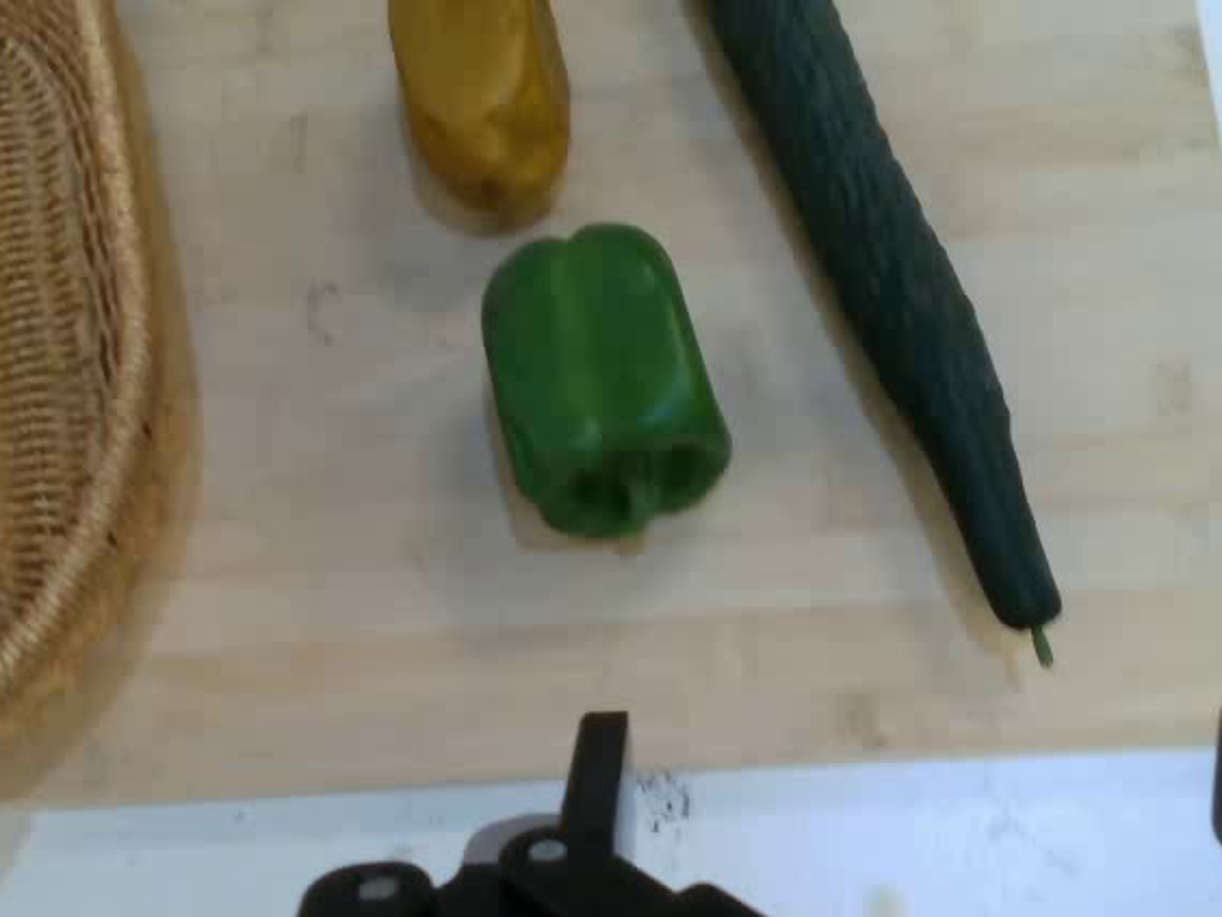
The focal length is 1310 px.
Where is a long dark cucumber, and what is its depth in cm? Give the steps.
Location: (898, 278)
Edge pixels: (856, 339), (962, 291)
Size in pixels = sqrt((962 - 856)**2 + (339 - 291)**2) = 116 px
Actual size ~ 3.5 cm
Distance = focal length * actual size / size in pixels = 1310 * 3.5 / 116 = 39.5 cm
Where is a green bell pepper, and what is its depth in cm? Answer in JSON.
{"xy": [603, 384], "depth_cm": 36.1}
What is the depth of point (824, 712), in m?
0.399
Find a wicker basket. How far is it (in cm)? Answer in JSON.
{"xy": [55, 369], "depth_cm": 43.1}
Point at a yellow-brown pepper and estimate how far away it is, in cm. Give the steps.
Location: (482, 98)
Edge pixels: (406, 114), (568, 114)
Size in pixels = 568 - 406 = 162 px
Actual size ~ 5.1 cm
Distance = focal length * actual size / size in pixels = 1310 * 5.1 / 162 = 41.2 cm
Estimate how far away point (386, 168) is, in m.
0.458
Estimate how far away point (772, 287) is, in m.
0.431
